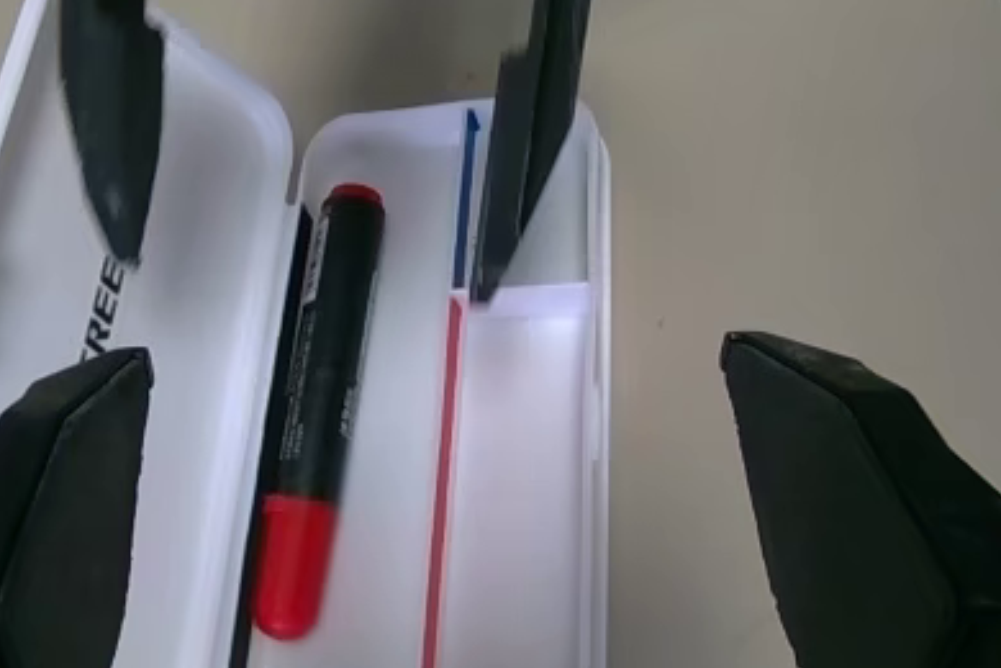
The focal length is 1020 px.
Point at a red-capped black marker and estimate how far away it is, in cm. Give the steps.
Pixel: (314, 412)
Edges: (276, 638), (352, 187)
Size in the image = sqrt((352 - 276)^2 + (638 - 187)^2) = 457 px
Real size: about 12.4 cm
Distance from the camera = focal length * real size / size in the image = 1020 * 12.4 / 457 = 27.7 cm
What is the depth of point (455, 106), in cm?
29.2
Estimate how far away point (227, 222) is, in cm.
28.0
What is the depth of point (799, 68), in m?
0.281
